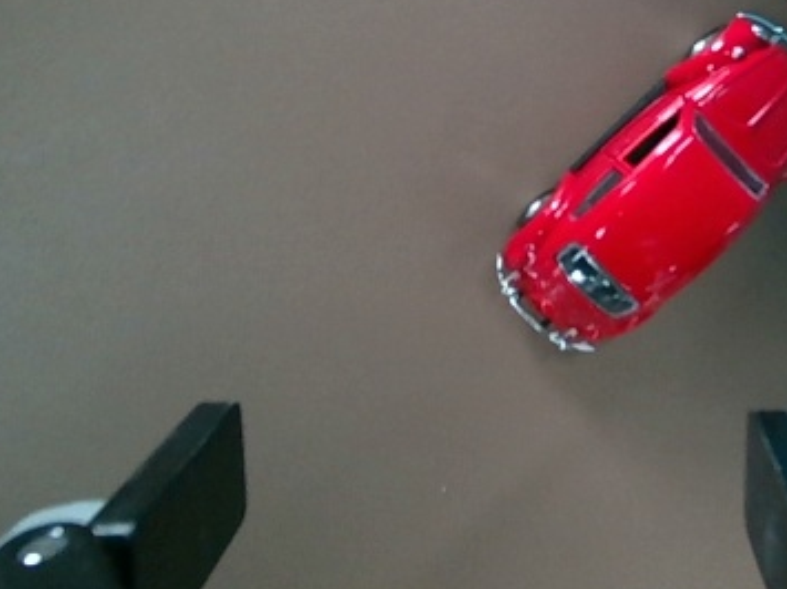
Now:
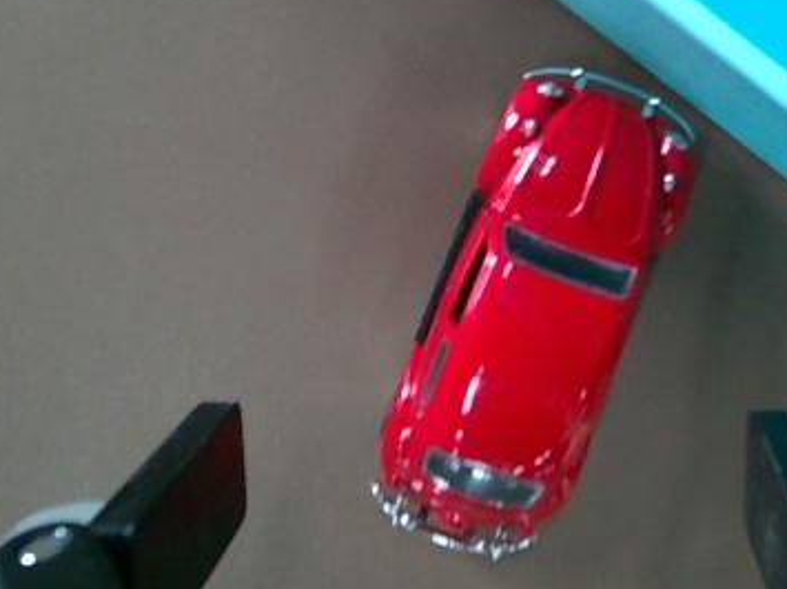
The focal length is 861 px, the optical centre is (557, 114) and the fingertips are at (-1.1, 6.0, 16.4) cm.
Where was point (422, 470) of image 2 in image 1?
[556, 257]
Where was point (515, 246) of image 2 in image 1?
[699, 129]
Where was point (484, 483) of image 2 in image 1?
[596, 287]
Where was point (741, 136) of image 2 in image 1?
out of view
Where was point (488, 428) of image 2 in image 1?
[621, 248]
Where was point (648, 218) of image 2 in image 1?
out of view
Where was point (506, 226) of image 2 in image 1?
[696, 113]
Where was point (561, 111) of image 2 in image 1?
[762, 51]
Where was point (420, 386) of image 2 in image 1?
[577, 198]
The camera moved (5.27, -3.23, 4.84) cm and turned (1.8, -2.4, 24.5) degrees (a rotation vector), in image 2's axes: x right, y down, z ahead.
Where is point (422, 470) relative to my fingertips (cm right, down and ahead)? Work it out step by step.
In image 1: (556, 257)
Lens distortion: small
Corrected for the turn = (556, 257) rotated by (-1.8, 2.4, -24.5) degrees = (657, 264)
Shift in x = 657 - 422 = 235 px
Pixels from centre = 657 - 557 = 100 px
Depth = (focal length * move right - pixels from centre * move ahead) / shift = (861 * 5.27 - 100 * 4.84) / 235 = (4537.47 - 484) / 235 = 4053.47 / 235 = 17.2 cm
Right of the camera = (x - centre x) * depth / focal length = (422 - 557) * 17.2 / 861 = -2.7 cm
Down from the camera = (y - centre y) * depth / focal length = (470 - 114) * 17.2 / 861 = 7.1 cm
From the fingertips = (right, down, depth) - fingertips = (-2.7, 7.1, 17.2) - (-1.1, 6.0, 16.4) = (-1.6, 1.1, 0.8) cm
If I closed now, would that point be between the fingertips? maybe
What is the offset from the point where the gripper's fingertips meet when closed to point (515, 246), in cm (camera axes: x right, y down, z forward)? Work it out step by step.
In image 1: (699, 129)
Lens distortion: small
Corrected for the turn = (699, 129) rotated by (-1.8, 2.4, -24.5) degrees = (734, 87)
Shift in x = 734 - 515 = 219 px
Pixels from centre = 734 - 557 = 177 px
Depth = (focal length * move right - pixels from centre * move ahead) / shift = (861 * 5.27 - 177 * 4.84) / 219 = (4537.47 - 856.68) / 219 = 3680.79 / 219 = 16.8 cm
Right of the camera = (x - centre x) * depth / focal length = (515 - 557) * 16.8 / 861 = -0.8 cm
Down from the camera = (y - centre y) * depth / focal length = (246 - 114) * 16.8 / 861 = 2.6 cm
From the fingertips = (right, down, depth) - fingertips = (-0.8, 2.6, 16.8) - (-1.1, 6.0, 16.4) = (0.3, -3.4, 0.4) cm
If I closed now, would that point be between the fingertips? no
